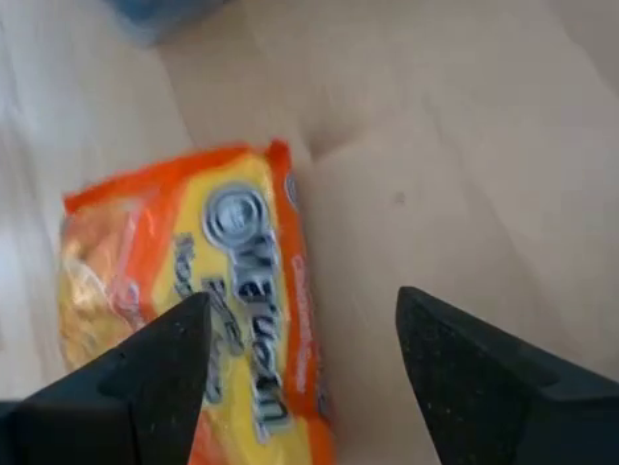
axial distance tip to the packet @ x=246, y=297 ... 1.1 in
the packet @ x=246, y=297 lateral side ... Left
